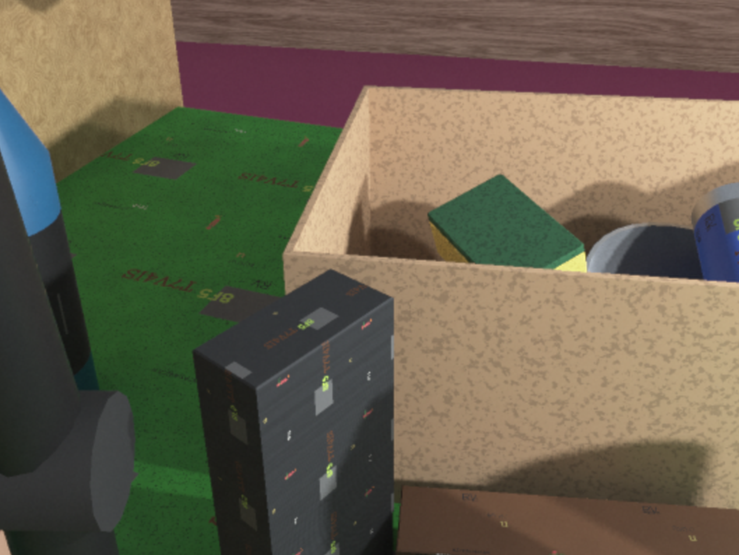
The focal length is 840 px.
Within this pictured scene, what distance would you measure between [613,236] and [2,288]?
44.0 cm

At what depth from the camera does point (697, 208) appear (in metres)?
0.584

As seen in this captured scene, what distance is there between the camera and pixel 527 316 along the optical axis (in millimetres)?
432

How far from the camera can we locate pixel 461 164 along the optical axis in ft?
2.197

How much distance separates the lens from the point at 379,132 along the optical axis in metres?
0.666

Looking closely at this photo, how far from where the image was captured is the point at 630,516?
455 mm

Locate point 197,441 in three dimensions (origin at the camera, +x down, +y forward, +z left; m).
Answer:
(0.108, 0.565, 0.114)

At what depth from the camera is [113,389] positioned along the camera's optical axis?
61.0 cm

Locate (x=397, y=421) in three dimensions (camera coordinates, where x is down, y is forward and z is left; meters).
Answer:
(0.081, 0.483, -0.016)

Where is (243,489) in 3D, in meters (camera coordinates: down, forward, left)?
(0.094, 0.380, 0.056)

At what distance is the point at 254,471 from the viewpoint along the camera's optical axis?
0.365 meters

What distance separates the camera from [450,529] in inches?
17.67

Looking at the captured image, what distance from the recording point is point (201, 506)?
51.7cm
